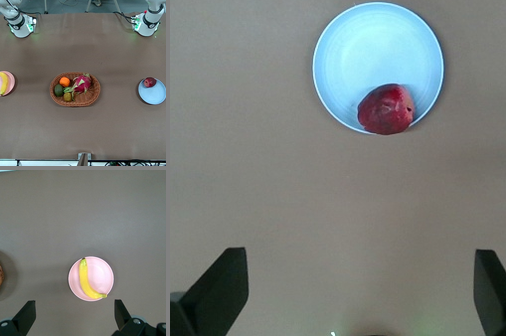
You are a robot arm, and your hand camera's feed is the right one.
the apple near <386, 110> measured width: 8.5 centimeters
Euclidean distance the apple near <386, 110> to the blue plate near <371, 48>: 10.7 centimeters
